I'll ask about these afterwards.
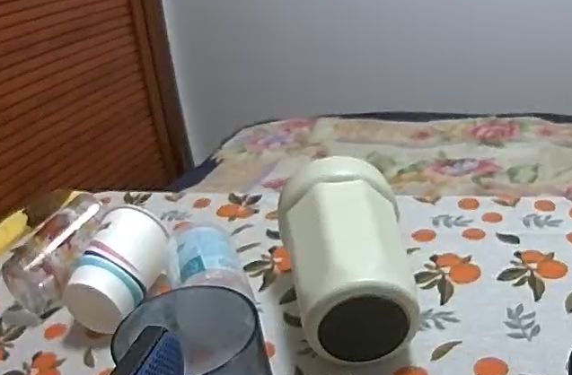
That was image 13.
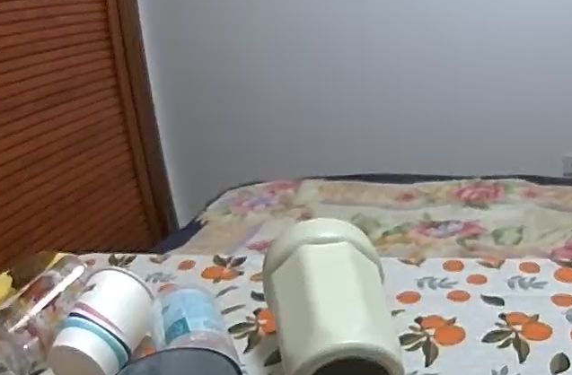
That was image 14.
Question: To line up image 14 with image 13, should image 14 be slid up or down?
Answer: Up.

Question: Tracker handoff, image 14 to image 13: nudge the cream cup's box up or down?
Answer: Up.

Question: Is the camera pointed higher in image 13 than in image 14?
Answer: No.

